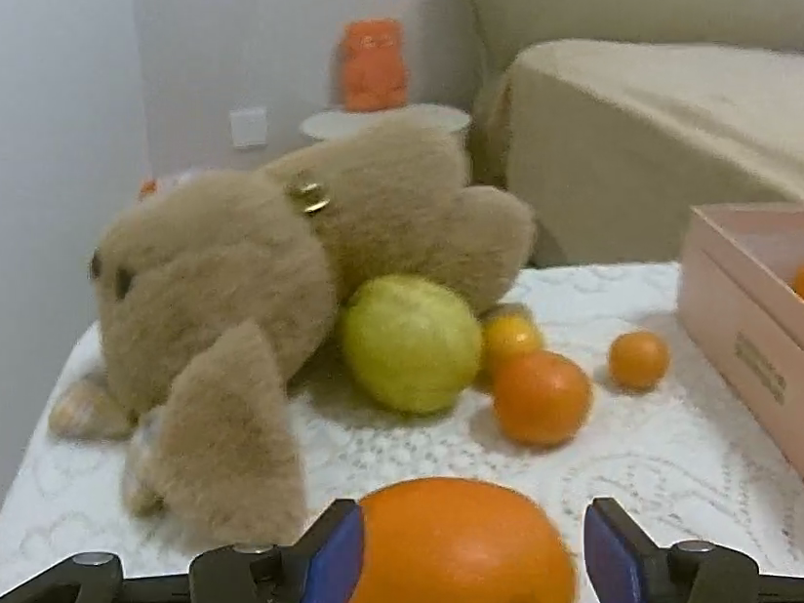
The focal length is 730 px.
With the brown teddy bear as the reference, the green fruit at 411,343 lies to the right in the picture.
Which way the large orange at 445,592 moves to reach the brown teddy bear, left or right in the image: left.
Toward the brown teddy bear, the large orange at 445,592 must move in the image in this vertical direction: up.
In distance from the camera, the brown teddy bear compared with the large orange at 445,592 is farther.
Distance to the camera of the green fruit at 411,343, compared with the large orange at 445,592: farther.
